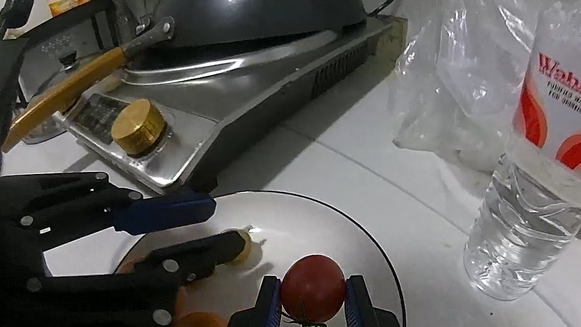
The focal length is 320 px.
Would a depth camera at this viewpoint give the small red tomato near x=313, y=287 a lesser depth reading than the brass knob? yes
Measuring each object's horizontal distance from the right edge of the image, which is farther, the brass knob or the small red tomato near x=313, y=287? the brass knob
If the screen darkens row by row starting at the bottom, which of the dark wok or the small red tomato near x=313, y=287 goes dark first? the small red tomato
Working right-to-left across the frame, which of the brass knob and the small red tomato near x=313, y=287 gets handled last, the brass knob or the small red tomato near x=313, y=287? the brass knob
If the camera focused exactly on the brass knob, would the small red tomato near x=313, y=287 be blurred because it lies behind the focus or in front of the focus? in front of the focus
